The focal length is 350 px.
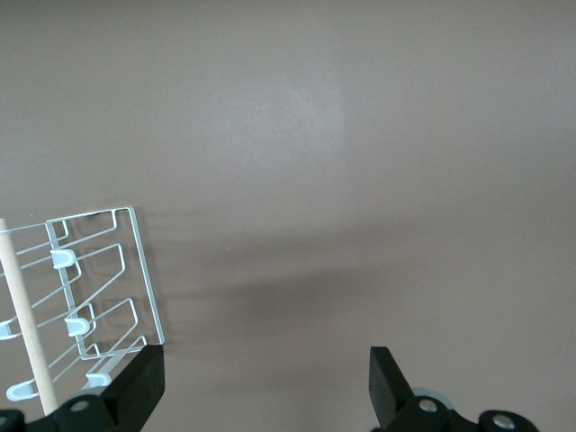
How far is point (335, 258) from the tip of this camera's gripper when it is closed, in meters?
0.380

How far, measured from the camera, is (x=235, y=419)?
0.576 m

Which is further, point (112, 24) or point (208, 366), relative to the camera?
point (208, 366)

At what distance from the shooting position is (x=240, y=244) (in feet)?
1.746

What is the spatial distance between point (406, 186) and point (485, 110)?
0.516ft

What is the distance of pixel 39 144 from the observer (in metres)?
0.510

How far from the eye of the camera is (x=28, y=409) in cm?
56.6

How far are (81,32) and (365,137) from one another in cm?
43.0

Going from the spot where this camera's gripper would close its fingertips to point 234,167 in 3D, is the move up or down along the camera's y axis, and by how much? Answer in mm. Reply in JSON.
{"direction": "up", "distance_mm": 139}

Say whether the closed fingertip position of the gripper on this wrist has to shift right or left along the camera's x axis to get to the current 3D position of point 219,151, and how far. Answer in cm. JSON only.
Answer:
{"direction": "left", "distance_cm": 9.5}

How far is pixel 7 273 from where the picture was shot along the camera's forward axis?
347 millimetres

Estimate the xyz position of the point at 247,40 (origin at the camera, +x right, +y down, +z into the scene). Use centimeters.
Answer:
(-6.0, -25.2, 48.9)

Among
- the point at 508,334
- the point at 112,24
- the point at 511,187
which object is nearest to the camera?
the point at 112,24

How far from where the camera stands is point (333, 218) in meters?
0.527

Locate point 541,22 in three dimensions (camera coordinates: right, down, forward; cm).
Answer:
(35.1, -27.7, 48.6)

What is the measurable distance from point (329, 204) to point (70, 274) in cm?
41.4

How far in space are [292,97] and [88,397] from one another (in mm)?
461

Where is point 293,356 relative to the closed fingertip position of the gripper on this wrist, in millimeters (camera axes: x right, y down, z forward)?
(15, 158, 395)

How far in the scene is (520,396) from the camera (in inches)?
22.49

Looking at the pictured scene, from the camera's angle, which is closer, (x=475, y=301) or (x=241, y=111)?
(x=241, y=111)

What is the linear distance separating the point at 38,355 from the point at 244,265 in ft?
0.888

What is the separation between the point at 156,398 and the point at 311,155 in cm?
41.6

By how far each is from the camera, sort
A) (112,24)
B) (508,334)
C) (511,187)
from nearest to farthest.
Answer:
(112,24), (511,187), (508,334)

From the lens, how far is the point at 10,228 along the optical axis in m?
0.527

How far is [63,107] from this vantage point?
0.502 meters

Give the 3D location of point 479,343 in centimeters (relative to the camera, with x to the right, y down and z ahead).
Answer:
(30.4, 19.9, 55.7)

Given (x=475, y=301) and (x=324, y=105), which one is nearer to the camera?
(x=324, y=105)
